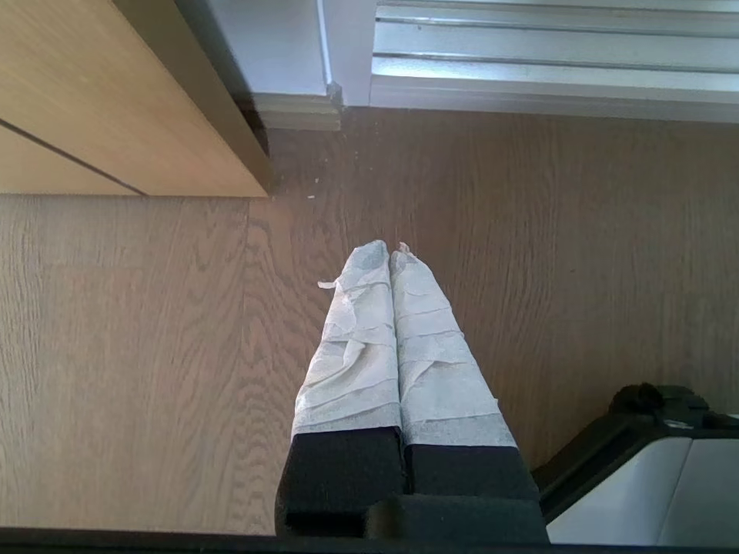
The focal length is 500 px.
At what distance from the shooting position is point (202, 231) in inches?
25.44

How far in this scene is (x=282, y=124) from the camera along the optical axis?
0.652m

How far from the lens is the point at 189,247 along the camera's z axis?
2.112 ft

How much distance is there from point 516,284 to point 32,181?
0.604 meters

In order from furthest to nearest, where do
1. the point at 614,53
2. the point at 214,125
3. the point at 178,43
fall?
the point at 614,53 > the point at 214,125 > the point at 178,43

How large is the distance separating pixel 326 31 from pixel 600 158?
15.84 inches

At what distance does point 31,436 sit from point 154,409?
0.566ft

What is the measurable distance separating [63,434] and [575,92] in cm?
78.3

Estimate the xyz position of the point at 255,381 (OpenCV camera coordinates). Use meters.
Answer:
(-0.150, 0.136, 0.640)

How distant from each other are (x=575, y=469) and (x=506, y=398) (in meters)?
0.237

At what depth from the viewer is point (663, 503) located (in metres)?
0.392

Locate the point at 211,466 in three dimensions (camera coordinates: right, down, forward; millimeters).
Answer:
(-207, 248, 634)

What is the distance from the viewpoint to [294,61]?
20.58 inches

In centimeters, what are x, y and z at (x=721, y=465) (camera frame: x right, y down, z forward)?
(26.6, 14.4, 39.3)

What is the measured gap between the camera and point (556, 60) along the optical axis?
0.607 metres

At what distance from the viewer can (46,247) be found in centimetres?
63.3

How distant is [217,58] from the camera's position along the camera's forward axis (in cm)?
51.2

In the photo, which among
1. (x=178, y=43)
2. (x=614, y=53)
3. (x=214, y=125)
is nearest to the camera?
(x=178, y=43)

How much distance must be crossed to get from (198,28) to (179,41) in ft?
0.593

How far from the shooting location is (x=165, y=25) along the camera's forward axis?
0.914ft

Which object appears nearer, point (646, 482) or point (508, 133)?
point (646, 482)

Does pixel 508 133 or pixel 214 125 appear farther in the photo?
pixel 508 133
